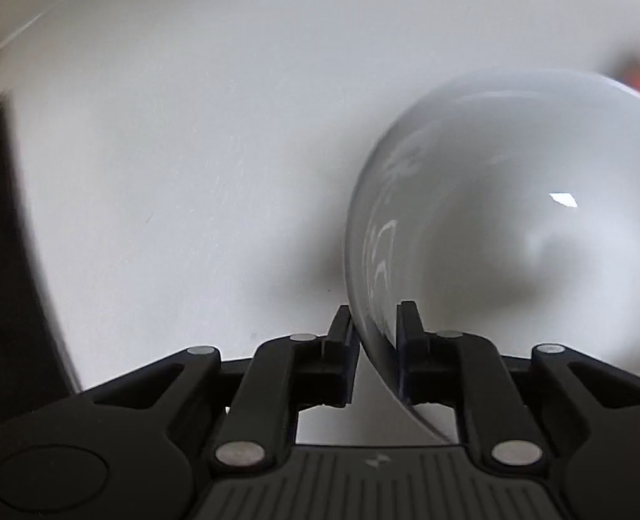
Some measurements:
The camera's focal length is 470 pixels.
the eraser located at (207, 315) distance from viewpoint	No eraser in view
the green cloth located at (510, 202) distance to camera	Not visible
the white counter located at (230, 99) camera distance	28 centimeters
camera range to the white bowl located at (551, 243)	18 centimeters
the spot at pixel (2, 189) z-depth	29 centimeters
